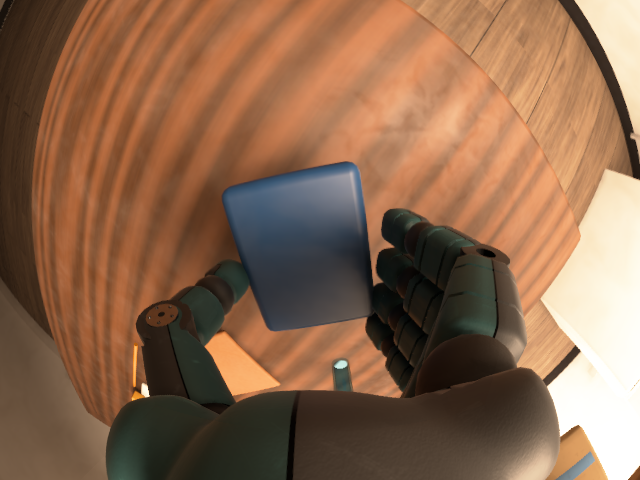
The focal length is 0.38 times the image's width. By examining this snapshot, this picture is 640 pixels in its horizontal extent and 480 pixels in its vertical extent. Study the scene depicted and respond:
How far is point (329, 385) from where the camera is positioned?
0.354 m

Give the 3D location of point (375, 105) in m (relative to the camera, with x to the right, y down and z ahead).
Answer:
(0.051, -0.125, 0.199)

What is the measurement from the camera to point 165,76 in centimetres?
17.5

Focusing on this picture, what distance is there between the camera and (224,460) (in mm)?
18

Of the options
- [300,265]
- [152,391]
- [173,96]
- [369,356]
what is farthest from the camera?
[369,356]

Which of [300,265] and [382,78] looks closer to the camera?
[300,265]

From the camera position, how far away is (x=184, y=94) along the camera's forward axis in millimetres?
185

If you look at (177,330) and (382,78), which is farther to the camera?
(382,78)

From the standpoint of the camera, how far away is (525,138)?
0.671 feet

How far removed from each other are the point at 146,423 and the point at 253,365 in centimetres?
33.0

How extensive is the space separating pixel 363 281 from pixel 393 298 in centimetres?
2.4

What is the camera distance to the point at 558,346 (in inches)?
68.40

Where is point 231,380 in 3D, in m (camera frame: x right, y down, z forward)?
(-0.146, 0.231, 0.337)

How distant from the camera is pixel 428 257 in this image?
0.364 feet

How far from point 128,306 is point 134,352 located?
115mm

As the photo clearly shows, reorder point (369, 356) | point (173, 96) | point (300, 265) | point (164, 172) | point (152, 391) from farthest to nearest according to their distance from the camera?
point (369, 356) > point (164, 172) > point (173, 96) > point (300, 265) > point (152, 391)

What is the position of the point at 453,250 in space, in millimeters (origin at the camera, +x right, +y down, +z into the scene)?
(59, 5, 96)

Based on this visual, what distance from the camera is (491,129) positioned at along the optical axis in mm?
204

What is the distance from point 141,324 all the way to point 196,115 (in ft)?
0.642

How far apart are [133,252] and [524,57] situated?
173.8 centimetres

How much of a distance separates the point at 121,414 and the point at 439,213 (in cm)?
28.2

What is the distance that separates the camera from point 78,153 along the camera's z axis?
193 mm
